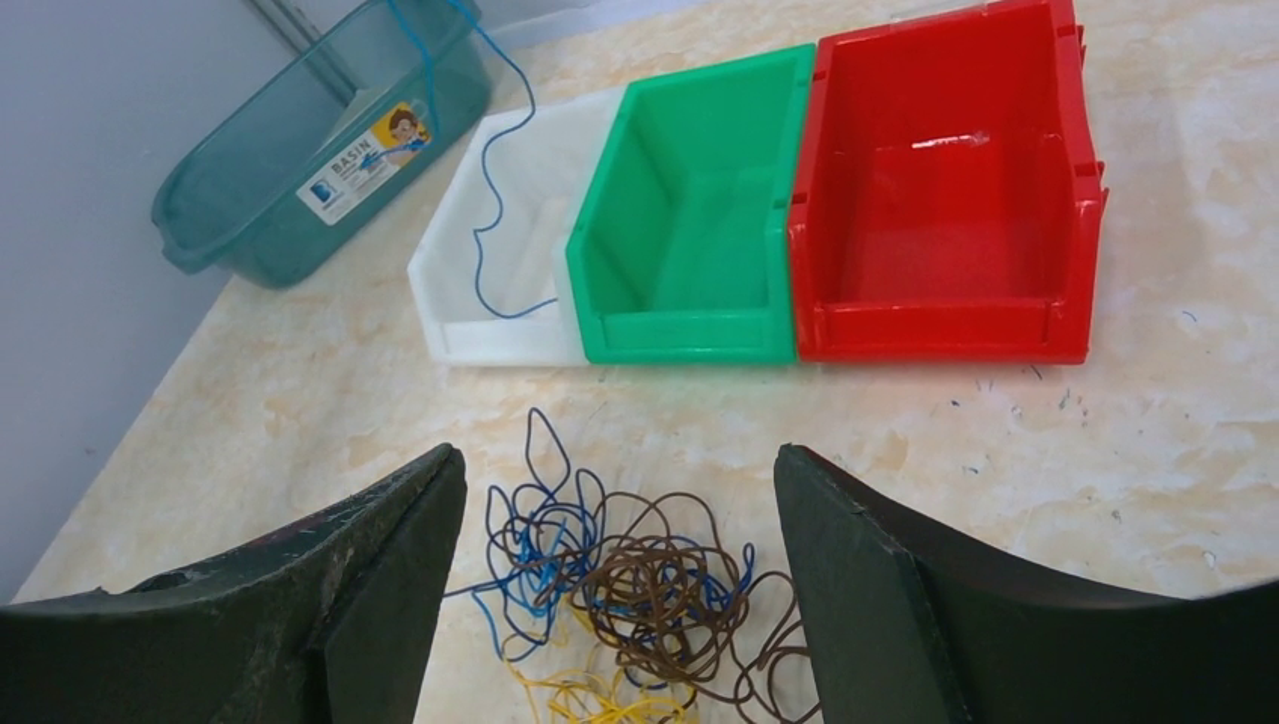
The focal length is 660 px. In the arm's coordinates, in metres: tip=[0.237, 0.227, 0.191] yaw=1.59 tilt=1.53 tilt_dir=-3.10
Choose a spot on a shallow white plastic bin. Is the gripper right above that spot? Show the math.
Shallow white plastic bin: pixel (543, 159)
Where the gripper would land: (801, 646)
Gap right in the image ≈ -0.126 m
Gap up in the image ≈ 0.341 m
Image right, in the arm's axes = (cos(yaw), sin(yaw)) = (cos(1.59), sin(1.59)) = (-0.019, 1.000)
Image up, in the arm's axes = (-sin(yaw), cos(yaw)) = (-1.000, -0.019)
Move = gap right × image right + gap up × image up = -0.126 × (-0.019, 1.000) + 0.341 × (-1.000, -0.019) = (-0.339, -0.132) m
Target = tip + move = (0.237, 0.227) + (-0.339, -0.132) = (-0.102, 0.095) m
Distance to move = √((-0.339)² + (-0.132)²) = 0.364 m
Lined up (within 0.02 m)? 0.364 ≥ 0.02, so no
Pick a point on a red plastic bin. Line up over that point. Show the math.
Red plastic bin: pixel (947, 202)
Where the gripper would land: (801, 646)
Gap right in the image ≈ 0.120 m
Gap up in the image ≈ 0.222 m
Image right, in the arm's axes = (cos(yaw), sin(yaw)) = (cos(1.59), sin(1.59)) = (-0.019, 1.000)
Image up, in the arm's axes = (-sin(yaw), cos(yaw)) = (-1.000, -0.019)
Move = gap right × image right + gap up × image up = 0.120 × (-0.019, 1.000) + 0.222 × (-1.000, -0.019) = (-0.224, 0.116) m
Target = tip + move = (0.237, 0.227) + (-0.224, 0.116) = (0.013, 0.343) m
Distance to move = √((-0.224)² + 0.116²) = 0.252 m
Already lined up (within 0.02 m)? 0.252 ≥ 0.02, so no
